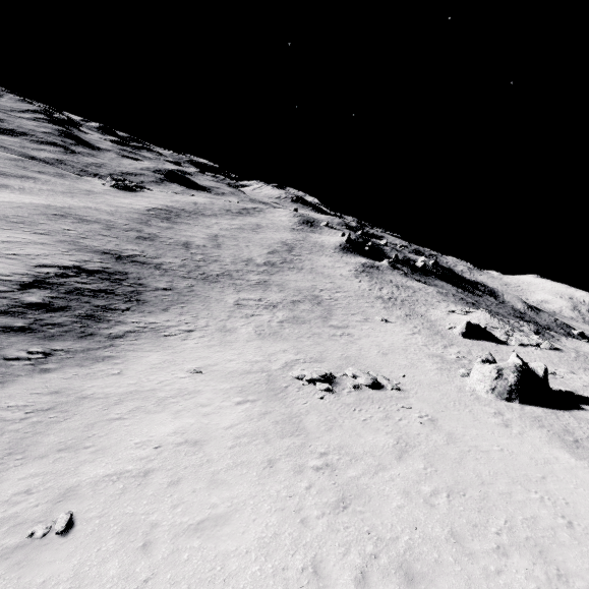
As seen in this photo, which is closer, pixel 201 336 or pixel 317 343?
pixel 201 336

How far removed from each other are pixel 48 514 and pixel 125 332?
1598 cm

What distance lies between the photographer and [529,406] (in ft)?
67.4

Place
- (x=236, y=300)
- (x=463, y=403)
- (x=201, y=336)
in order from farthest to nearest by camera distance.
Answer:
(x=236, y=300), (x=201, y=336), (x=463, y=403)

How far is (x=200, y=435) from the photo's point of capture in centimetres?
1342

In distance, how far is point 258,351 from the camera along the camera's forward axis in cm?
2555

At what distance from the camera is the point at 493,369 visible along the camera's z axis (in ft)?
71.9

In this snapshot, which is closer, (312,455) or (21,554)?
(21,554)

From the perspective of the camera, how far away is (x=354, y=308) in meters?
49.1

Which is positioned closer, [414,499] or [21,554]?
[21,554]

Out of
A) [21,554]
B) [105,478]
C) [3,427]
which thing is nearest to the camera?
[21,554]

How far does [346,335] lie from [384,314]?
15.8m

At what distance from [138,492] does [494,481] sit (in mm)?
12332

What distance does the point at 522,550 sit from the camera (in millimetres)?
9241

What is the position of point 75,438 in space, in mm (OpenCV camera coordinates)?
(-8086, 5343, 12103)

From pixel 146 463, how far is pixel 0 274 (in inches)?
875

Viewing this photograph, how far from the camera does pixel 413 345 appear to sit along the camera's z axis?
35.1 m

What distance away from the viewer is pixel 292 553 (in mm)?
8510

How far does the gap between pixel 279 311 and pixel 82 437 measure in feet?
94.0

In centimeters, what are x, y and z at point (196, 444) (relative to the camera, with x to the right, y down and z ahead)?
(-382, 584, 1285)

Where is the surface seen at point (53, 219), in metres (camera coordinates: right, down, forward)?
(-34.10, -10.61, 45.36)

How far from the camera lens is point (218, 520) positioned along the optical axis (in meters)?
9.35

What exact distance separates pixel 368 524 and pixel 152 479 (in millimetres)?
6870
